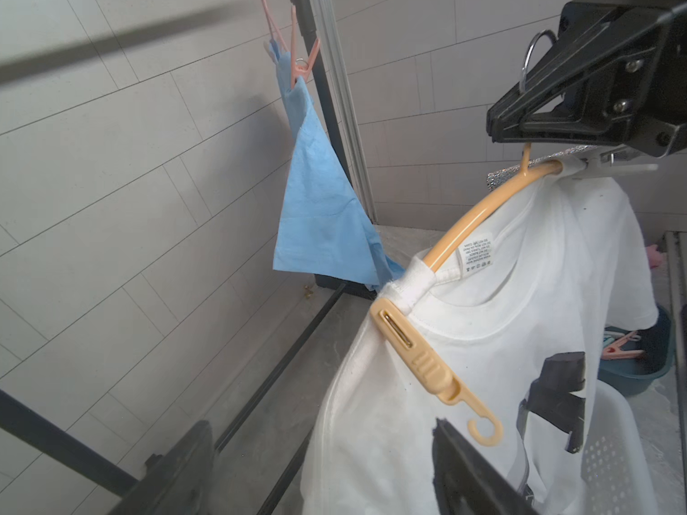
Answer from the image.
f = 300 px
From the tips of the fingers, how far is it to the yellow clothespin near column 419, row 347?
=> 7.3 centimetres
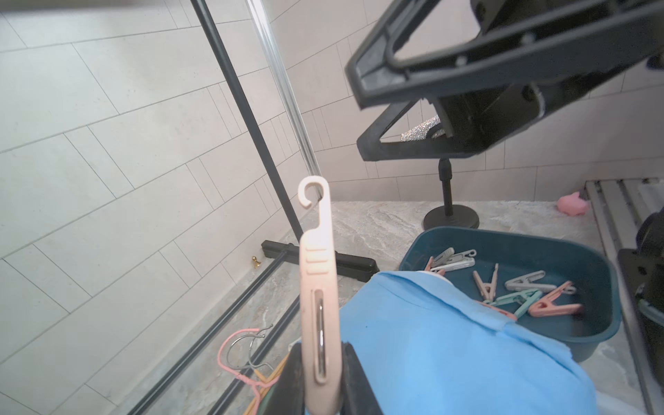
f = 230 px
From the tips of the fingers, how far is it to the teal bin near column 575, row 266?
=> 43.1 centimetres
